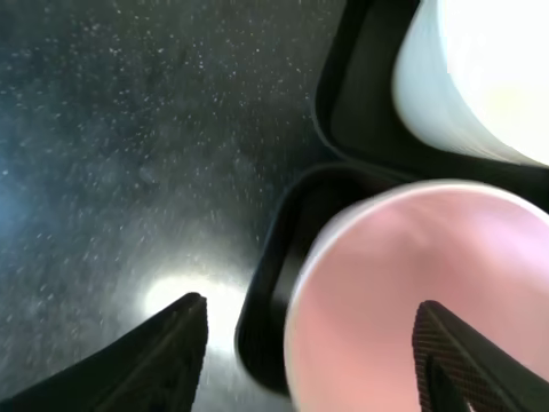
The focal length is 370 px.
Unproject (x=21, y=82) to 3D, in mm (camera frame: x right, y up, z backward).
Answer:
(-115, 56, -174)

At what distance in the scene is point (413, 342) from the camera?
0.094m

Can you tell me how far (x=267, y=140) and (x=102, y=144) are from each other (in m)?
0.075

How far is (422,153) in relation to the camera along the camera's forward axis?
161 millimetres

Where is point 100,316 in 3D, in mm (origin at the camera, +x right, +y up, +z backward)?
(-81, -52, -176)

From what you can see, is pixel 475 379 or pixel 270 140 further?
pixel 270 140

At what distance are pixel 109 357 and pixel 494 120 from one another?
93 millimetres

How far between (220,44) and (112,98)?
55mm

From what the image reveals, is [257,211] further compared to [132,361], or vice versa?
[257,211]

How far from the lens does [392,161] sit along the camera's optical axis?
163mm

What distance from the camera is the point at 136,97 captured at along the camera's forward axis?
17.1cm

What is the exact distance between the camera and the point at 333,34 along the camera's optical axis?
164mm

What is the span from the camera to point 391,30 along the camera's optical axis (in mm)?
162

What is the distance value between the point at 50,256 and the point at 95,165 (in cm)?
4.8

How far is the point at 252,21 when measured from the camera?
166mm

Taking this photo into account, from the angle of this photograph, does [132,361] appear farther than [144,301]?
No

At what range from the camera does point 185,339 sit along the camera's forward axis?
0.079m
